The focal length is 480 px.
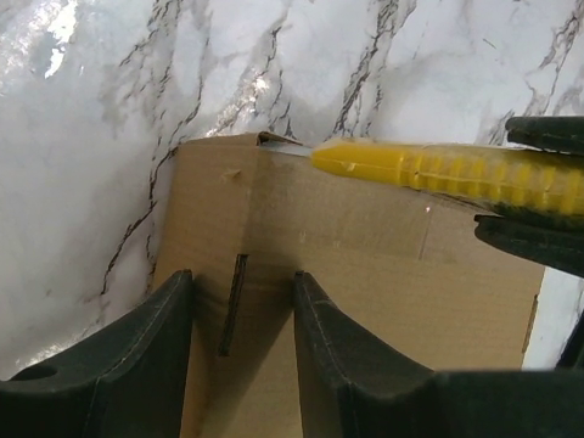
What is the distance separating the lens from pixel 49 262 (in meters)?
0.151

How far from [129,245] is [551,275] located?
0.325 m

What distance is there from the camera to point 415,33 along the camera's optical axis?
0.241m

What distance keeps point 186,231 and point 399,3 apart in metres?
0.157

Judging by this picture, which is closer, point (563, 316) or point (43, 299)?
point (43, 299)

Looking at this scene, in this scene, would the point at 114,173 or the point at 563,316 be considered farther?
the point at 563,316

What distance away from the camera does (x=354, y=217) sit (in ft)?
0.508

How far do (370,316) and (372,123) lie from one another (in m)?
0.103

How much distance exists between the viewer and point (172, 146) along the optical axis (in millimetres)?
172

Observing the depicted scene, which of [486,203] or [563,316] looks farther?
[563,316]

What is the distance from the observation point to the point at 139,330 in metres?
0.094

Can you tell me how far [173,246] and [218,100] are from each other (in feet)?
0.192

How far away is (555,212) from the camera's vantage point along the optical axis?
85mm

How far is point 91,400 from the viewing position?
60 mm

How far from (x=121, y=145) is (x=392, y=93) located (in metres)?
0.137

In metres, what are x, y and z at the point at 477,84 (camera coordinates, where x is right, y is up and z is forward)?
(0.106, 0.077, 0.278)

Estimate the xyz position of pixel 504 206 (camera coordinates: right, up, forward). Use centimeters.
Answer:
(3.9, 0.2, 9.0)

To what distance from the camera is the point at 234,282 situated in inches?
5.27

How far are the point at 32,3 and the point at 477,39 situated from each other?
0.752 ft

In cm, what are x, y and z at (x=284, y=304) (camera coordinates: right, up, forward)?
(-0.3, -2.6, 14.6)

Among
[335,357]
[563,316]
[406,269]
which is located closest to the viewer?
[335,357]

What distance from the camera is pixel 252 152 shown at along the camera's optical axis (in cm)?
13.3

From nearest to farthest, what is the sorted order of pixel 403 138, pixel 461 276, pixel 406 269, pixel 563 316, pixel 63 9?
pixel 63 9 < pixel 406 269 < pixel 461 276 < pixel 403 138 < pixel 563 316
